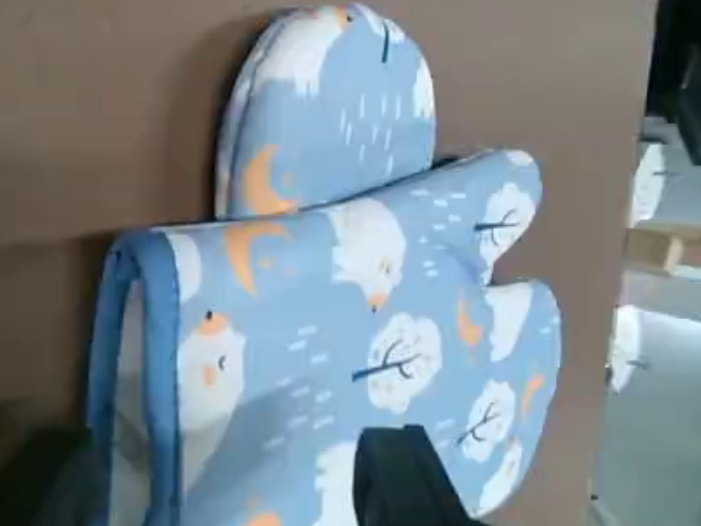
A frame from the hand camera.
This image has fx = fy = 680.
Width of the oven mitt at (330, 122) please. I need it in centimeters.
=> 6.4cm
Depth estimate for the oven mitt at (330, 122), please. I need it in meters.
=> 0.225m
